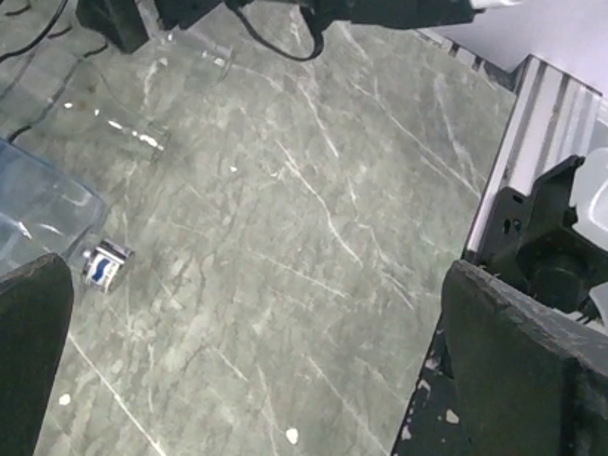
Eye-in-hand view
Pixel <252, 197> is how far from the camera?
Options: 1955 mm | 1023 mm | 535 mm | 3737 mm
535 mm

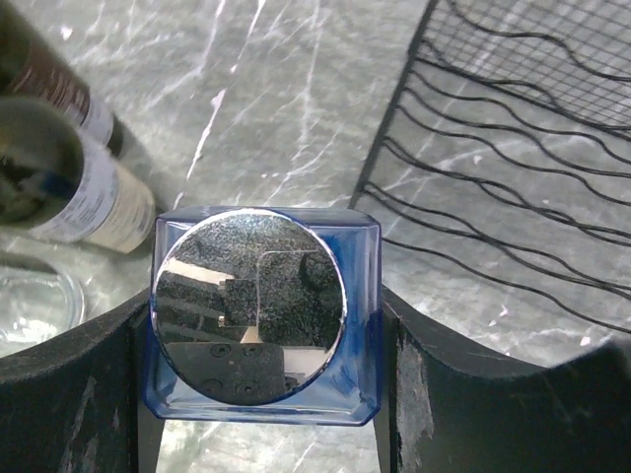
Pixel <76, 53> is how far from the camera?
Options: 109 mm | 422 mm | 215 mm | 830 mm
422 mm

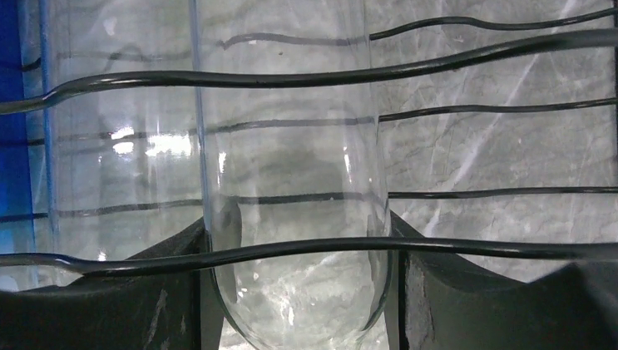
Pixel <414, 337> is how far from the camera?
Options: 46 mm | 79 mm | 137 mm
79 mm

